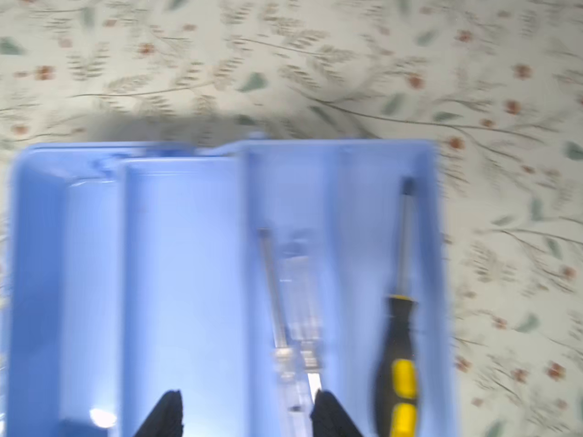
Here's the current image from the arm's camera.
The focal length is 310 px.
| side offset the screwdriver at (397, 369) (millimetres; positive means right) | 89 |
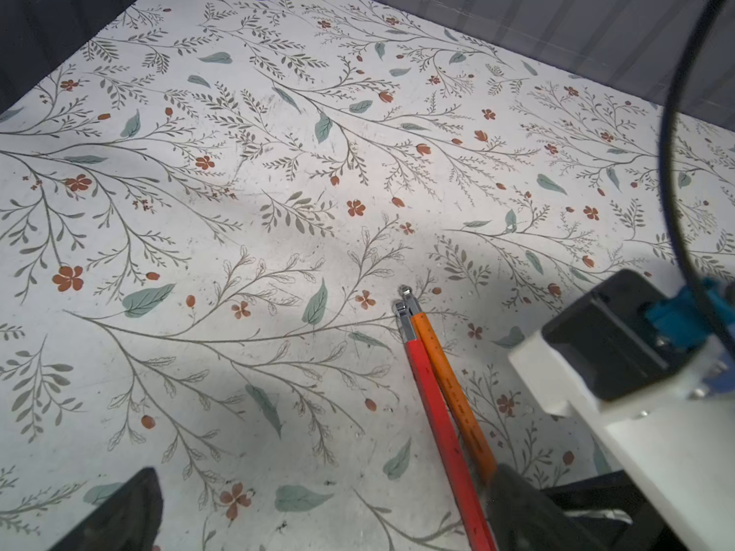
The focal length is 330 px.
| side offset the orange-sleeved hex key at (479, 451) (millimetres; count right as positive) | 94 |
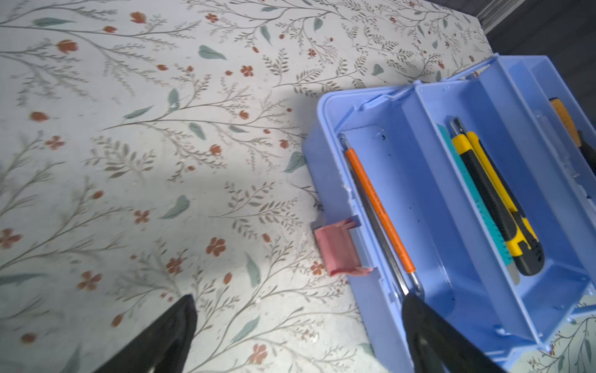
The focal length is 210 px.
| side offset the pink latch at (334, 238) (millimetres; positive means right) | 38 |
